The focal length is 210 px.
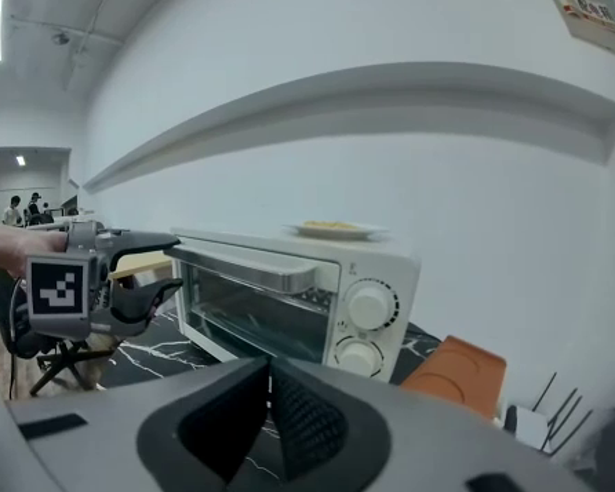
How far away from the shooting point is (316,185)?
31.81 inches

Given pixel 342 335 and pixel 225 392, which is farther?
pixel 342 335

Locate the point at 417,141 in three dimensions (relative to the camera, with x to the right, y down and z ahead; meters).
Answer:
(0.380, -0.355, 0.647)

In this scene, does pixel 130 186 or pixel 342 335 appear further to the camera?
pixel 130 186

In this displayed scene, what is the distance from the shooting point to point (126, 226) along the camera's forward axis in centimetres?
160.9

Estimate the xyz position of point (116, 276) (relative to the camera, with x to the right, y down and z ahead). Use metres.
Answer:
(-0.957, 0.148, 0.783)

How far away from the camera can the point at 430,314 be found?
2.265 feet

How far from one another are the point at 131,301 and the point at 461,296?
2.867ft

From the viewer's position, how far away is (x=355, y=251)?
20.1 cm

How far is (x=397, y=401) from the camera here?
0.191 feet

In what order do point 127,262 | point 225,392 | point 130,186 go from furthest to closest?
point 130,186, point 127,262, point 225,392

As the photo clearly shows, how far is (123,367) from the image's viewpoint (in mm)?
276

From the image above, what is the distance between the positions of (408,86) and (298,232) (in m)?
0.742

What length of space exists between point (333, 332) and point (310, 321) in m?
0.037

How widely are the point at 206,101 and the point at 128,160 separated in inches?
48.24

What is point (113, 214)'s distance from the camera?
5.744 feet

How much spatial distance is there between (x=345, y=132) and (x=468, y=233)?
55.1cm

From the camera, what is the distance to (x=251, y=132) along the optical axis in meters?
0.891

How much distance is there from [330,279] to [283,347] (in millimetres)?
142

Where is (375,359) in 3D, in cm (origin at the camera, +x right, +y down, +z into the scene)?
(7.3, 11.4, 19.6)

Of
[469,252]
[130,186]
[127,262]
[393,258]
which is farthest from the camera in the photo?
[130,186]

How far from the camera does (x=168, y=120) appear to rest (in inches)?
37.25

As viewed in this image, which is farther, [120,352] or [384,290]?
[120,352]
